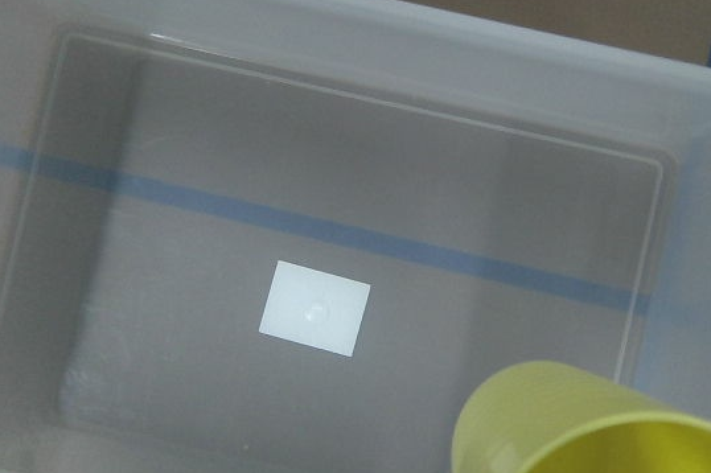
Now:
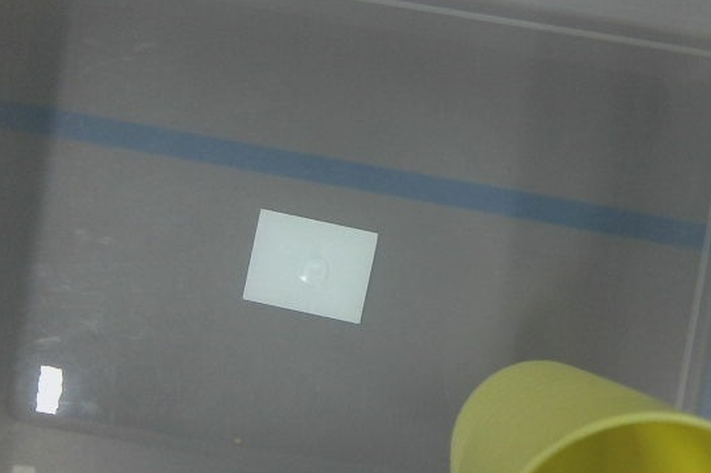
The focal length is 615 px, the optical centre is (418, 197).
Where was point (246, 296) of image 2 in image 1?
[261, 330]
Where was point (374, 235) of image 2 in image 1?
[368, 286]
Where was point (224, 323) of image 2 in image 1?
[242, 350]
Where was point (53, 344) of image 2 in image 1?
[100, 360]
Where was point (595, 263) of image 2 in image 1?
[542, 318]
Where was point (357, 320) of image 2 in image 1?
[349, 354]
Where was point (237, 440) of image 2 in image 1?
[246, 448]
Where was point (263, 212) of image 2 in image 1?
[280, 263]
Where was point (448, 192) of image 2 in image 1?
[429, 255]
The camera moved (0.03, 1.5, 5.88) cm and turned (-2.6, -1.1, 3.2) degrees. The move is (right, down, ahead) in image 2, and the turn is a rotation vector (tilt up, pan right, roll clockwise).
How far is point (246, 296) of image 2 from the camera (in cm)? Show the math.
Match in image 1: (261, 330)
Lens distortion: small
Corrected for the turn = (261, 330) rotated by (2.6, 1.1, -3.2) degrees = (282, 309)
Shift in x = 282 - 246 = 36 px
Pixels from centre = 282 - 418 = -136 px
Depth = (focal length · move right - pixels from centre · move ahead) / shift = (615 · 0.03 - (-136) · 5.88) / 36 = (18.45 - (-799.68)) / 36 = 818.13 / 36 = 22.7 cm
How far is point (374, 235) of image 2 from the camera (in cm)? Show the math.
Match in image 1: (368, 286)
Lens distortion: small
Corrected for the turn = (368, 286) rotated by (2.6, 1.1, -3.2) degrees = (384, 260)
Shift in y = 260 - 235 = 25 px
Pixels from centre = 260 - 197 = 63 px
Depth = (focal length · move down - pixels from centre · move ahead) / shift = (615 · 1.5 - 63 · 5.88) / 25 = (922.5 - 370.44) / 25 = 552.06 / 25 = 22.1 cm
